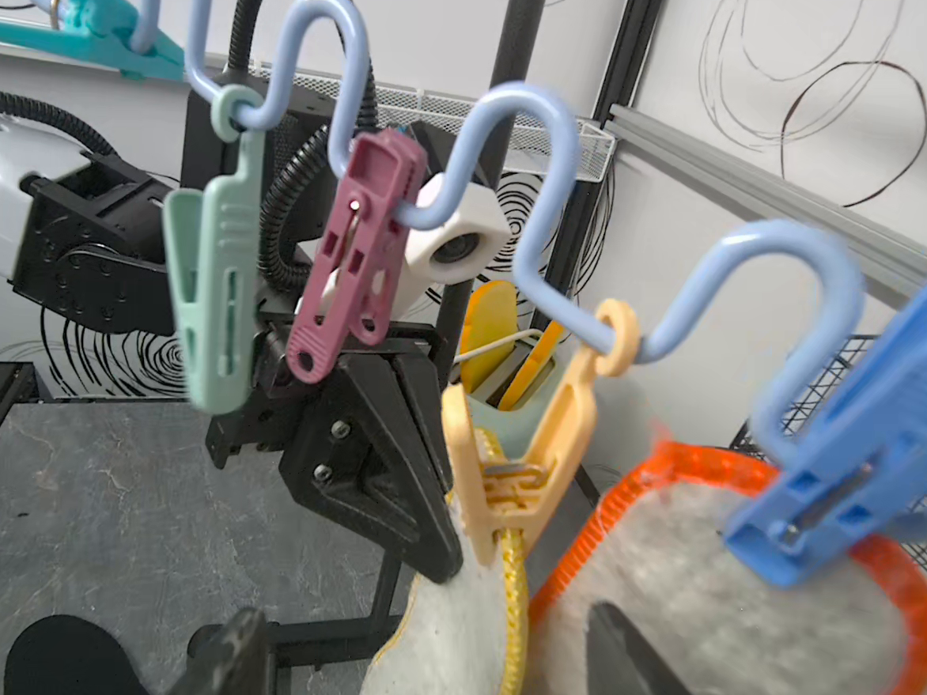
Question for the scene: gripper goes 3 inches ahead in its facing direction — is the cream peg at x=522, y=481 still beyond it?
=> Nope
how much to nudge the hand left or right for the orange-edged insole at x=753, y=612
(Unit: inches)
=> 2.3 right
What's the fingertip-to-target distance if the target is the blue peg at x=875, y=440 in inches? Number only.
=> 3.0
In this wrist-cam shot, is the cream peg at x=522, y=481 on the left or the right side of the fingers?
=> right
